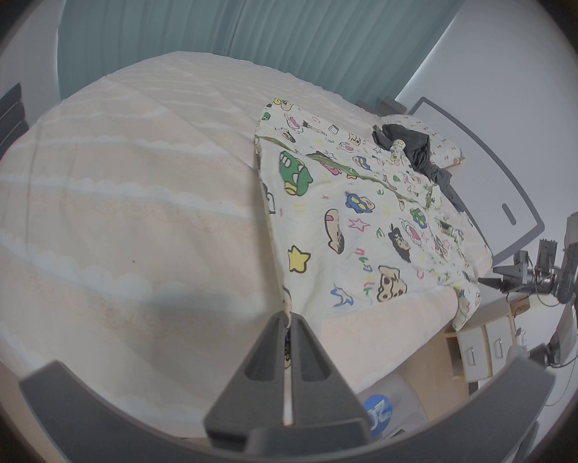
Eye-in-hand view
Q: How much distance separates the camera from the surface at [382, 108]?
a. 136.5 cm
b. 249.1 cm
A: a.
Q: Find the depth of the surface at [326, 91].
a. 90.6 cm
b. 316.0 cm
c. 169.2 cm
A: a.
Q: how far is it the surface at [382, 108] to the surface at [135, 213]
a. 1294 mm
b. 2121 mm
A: b.
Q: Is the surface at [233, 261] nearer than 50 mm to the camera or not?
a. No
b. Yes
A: a.
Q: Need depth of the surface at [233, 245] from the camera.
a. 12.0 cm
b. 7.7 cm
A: a.
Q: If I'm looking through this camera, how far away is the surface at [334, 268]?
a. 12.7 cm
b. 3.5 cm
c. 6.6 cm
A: a.
